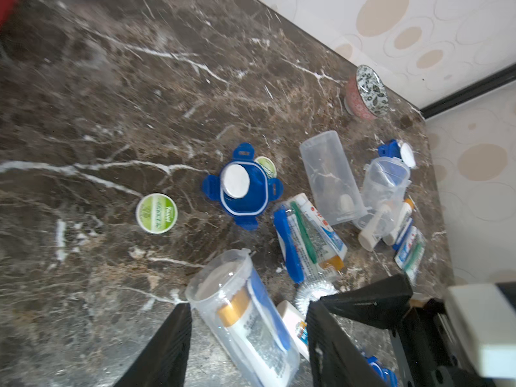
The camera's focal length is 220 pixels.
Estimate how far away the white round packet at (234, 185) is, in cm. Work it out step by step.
True size ~ 4.7 cm
Endpoints: (233, 198), (237, 164)
Size in the image = sqrt((237 - 233)**2 + (198 - 164)**2) = 34 px
Distance = focal length * true size / size in the image = 220 * 4.7 / 34 = 30.4 cm
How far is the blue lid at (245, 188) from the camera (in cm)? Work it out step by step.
True size ~ 8.6 cm
Endpoints: (224, 166), (265, 209)
Size in the image = sqrt((265 - 224)**2 + (209 - 166)**2) = 59 px
Distance = focal length * true size / size in the image = 220 * 8.6 / 59 = 32.1 cm
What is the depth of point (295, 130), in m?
0.420
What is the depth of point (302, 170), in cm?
40.9
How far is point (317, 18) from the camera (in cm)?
51.3
